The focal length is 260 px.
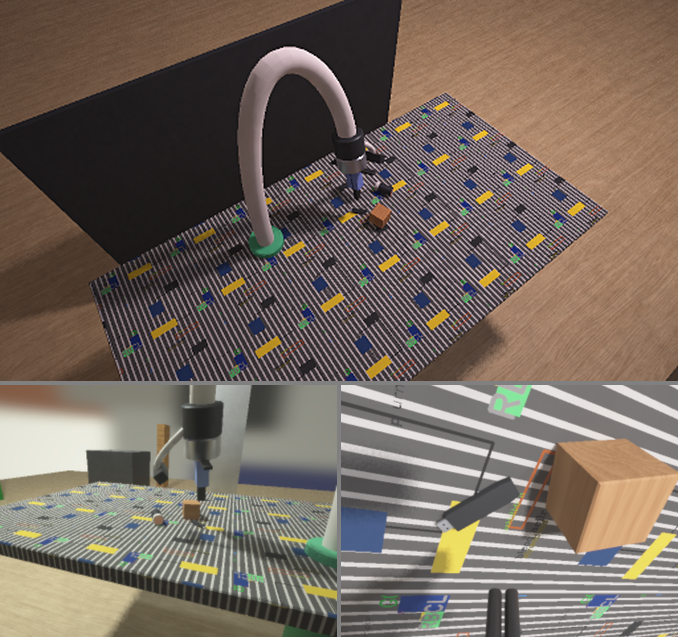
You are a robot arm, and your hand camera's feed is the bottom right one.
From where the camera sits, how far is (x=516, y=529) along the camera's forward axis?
16.5cm

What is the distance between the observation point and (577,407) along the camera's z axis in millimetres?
126

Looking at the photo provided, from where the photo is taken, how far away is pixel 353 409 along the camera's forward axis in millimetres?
100

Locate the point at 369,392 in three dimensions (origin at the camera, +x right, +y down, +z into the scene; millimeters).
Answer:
(-54, -45, 98)

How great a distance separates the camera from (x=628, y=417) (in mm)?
138

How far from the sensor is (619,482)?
10.6 cm

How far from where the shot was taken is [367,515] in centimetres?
12.9

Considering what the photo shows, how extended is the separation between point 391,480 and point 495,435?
0.176 feet

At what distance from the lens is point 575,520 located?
125 mm

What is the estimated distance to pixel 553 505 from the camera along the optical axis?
0.147 m

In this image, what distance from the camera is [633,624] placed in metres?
0.323

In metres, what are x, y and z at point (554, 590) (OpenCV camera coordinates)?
(0.038, 0.070, 0.223)

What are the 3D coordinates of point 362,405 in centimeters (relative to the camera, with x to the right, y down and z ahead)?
(-5.7, -4.1, 10.0)
